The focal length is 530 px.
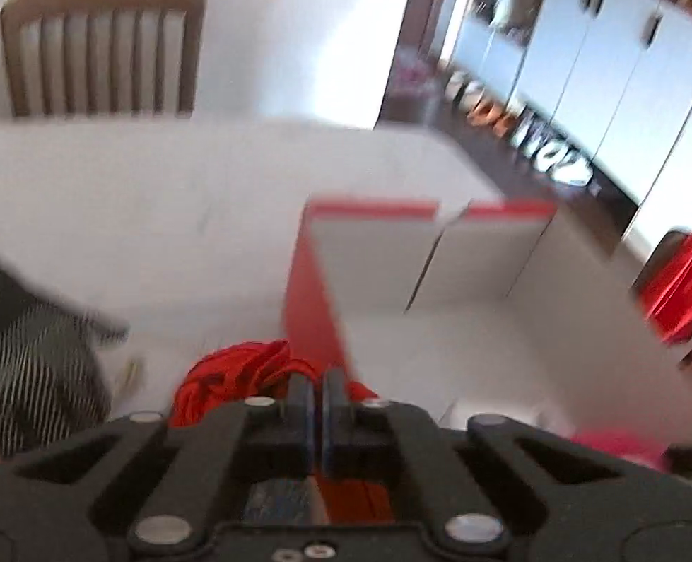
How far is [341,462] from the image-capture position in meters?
0.100

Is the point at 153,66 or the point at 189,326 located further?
the point at 153,66

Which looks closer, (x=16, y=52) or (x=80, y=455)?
(x=80, y=455)

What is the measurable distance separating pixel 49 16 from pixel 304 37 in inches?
25.29

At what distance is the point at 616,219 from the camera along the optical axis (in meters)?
2.128

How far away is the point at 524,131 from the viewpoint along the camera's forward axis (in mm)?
2455

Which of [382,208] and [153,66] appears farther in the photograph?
[153,66]

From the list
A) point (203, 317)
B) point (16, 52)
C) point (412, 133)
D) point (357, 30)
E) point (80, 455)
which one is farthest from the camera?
point (357, 30)

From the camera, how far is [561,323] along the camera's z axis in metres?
0.395

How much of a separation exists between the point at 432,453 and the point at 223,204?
0.432 m

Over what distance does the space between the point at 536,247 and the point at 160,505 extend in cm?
40.1

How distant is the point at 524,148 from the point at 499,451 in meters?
2.568

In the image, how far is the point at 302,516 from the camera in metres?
0.293

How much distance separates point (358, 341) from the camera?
0.396 m

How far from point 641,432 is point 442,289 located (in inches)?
7.65

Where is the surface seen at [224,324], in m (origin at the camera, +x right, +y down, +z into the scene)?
(-0.090, 0.033, 0.385)

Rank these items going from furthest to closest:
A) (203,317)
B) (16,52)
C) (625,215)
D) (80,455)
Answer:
(625,215) > (16,52) > (203,317) > (80,455)

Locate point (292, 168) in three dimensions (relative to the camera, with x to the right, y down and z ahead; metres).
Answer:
(-0.057, -0.119, 0.550)

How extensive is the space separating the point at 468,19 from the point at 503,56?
1.353ft

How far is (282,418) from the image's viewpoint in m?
0.109

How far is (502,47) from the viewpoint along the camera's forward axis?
259.9 centimetres

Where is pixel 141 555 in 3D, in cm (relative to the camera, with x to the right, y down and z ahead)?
(-2.5, 3.4, 5.6)

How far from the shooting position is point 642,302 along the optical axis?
26.28 inches
